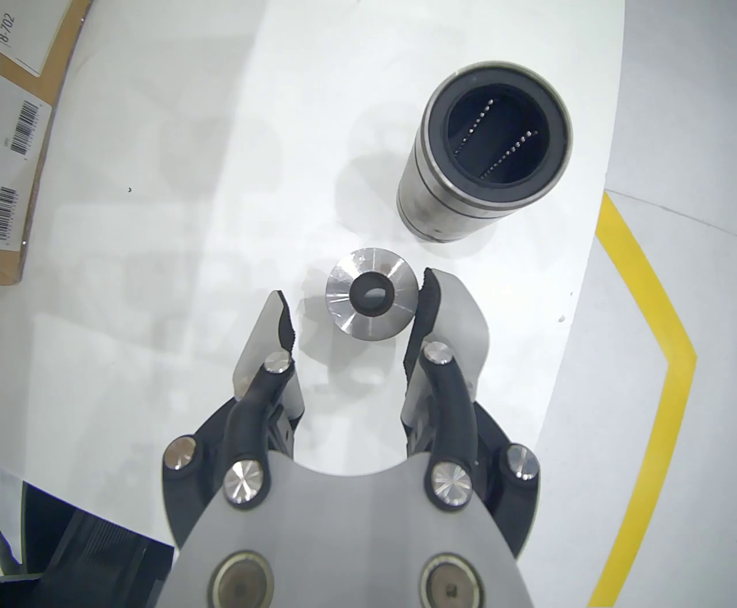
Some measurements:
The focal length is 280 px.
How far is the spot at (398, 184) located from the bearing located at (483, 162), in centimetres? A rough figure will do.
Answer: About 5 centimeters.
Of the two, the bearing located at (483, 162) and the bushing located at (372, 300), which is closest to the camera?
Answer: The bushing.
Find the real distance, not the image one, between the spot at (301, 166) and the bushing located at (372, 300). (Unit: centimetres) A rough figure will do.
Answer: About 10 centimeters.
